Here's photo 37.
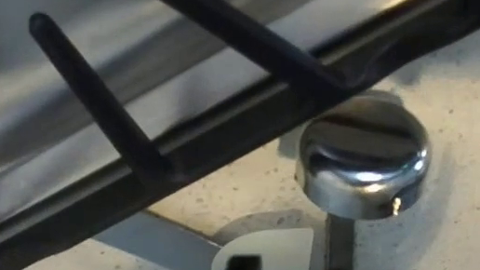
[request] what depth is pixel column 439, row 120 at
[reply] around 31.8 centimetres
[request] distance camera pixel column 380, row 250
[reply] around 37.6 centimetres
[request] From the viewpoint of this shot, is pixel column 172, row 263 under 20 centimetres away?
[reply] nope
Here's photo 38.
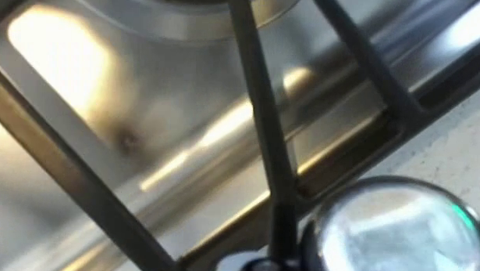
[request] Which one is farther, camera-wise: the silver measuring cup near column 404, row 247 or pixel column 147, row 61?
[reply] pixel column 147, row 61
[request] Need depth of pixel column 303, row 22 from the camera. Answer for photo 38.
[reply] around 28.1 centimetres
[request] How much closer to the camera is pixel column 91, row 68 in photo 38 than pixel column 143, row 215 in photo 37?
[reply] 4.6 centimetres
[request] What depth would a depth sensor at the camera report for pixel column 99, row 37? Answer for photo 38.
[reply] around 27.5 centimetres
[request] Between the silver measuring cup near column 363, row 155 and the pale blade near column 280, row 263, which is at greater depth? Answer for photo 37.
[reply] the pale blade
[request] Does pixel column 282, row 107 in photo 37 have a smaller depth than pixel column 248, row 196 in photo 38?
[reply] yep
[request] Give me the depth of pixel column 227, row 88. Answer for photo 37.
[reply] around 27.7 centimetres
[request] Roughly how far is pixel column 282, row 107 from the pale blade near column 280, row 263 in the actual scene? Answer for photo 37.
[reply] around 12.1 centimetres
